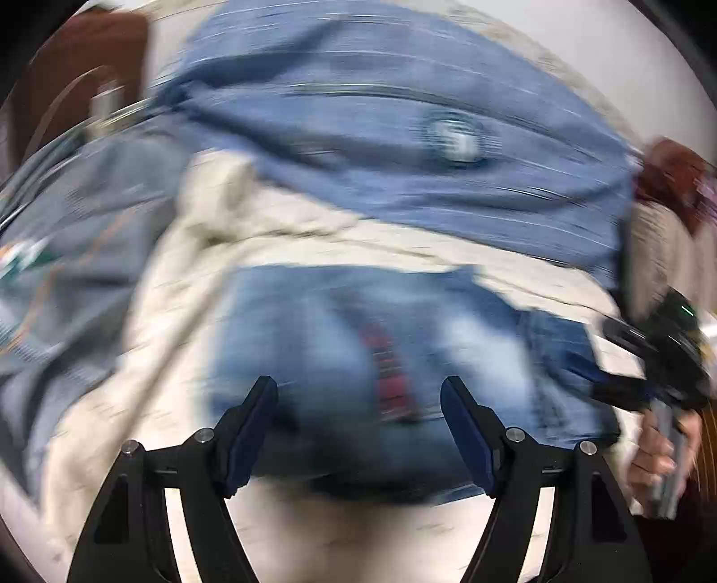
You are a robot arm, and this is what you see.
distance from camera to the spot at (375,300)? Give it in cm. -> Approximately 23.3 centimeters.
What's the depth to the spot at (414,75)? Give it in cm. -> The camera is 32.7 centimeters from the spot at (414,75).
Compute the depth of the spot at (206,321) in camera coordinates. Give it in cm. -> 23.1 centimeters, roughly.
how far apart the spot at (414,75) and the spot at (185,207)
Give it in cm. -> They're about 40.3 centimeters apart.
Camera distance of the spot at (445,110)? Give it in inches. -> The camera is 14.1 inches from the spot at (445,110).
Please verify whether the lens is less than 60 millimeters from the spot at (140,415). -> no
